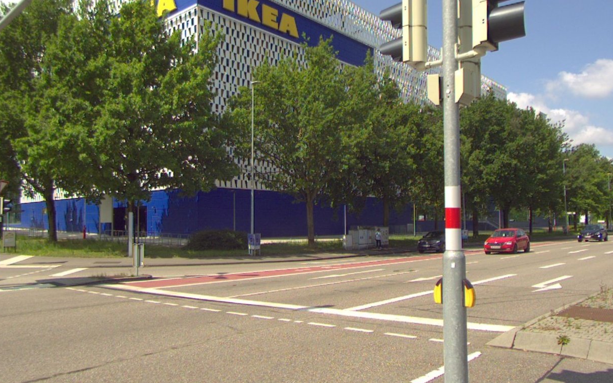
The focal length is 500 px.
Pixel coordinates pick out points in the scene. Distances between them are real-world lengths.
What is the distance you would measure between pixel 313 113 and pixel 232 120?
677 cm

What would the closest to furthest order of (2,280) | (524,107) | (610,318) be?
(610,318) < (2,280) < (524,107)

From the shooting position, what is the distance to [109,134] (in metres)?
25.0

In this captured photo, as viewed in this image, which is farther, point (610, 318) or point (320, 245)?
point (320, 245)

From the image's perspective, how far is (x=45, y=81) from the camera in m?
28.9

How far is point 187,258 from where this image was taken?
23944 mm

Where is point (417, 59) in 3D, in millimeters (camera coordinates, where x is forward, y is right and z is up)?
(3928, 830, 967)

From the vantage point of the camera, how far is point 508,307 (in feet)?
30.0

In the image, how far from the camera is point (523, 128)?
2482 inches

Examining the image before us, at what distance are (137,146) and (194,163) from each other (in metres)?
5.26

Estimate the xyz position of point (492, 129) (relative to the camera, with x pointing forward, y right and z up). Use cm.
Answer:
(6153, 2162, 697)

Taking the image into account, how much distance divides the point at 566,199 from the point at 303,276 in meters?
78.1

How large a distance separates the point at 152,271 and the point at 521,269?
480 inches

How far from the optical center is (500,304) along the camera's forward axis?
9.27m

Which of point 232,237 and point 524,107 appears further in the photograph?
point 524,107

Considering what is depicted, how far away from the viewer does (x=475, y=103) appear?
55.6 m

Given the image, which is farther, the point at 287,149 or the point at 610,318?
the point at 287,149

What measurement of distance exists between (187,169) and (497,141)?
3762 cm

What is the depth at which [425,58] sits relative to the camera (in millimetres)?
3858

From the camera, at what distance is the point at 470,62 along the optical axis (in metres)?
3.91

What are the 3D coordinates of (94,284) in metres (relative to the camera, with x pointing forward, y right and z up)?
(12.76, -5.69, -2.40)

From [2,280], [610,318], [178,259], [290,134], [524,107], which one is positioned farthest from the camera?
[524,107]

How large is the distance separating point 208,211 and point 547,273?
34.3 meters
